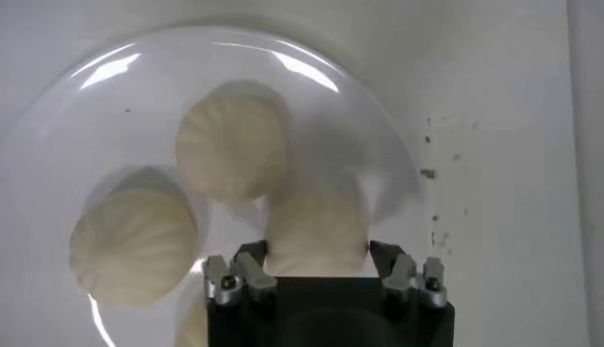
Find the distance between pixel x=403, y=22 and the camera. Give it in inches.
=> 10.8
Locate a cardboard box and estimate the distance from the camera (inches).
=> no cardboard box visible
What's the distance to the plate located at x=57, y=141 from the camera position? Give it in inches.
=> 8.7
